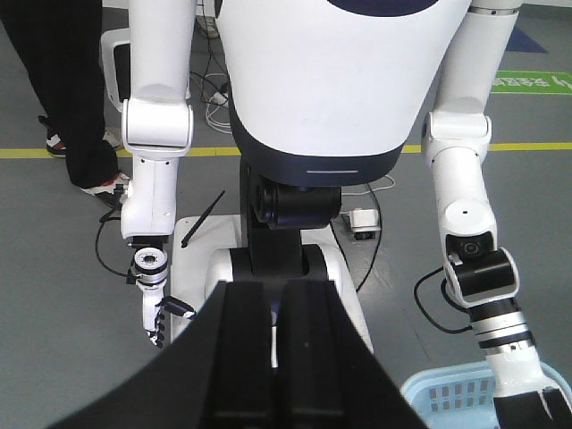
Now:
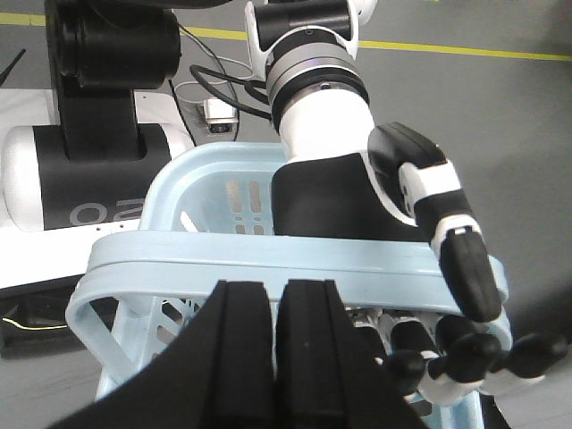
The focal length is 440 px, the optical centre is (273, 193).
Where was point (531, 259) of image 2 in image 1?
out of view
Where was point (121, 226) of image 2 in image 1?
hidden
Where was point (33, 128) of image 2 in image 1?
[229, 250]
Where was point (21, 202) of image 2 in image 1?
hidden
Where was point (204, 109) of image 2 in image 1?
[349, 218]
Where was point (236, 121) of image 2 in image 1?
[379, 229]
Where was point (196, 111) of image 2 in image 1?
[342, 220]
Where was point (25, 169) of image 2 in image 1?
hidden
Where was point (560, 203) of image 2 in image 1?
out of view
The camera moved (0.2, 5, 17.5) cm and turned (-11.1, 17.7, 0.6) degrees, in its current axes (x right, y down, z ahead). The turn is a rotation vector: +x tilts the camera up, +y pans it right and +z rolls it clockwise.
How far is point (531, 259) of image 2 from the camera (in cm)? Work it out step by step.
Same point in image 1: out of view, so can't triangulate
Estimated depth ≈ 162.3 cm
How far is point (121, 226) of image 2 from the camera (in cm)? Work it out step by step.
Same point in image 1: hidden, so can't triangulate
Estimated depth ≈ 78.4 cm
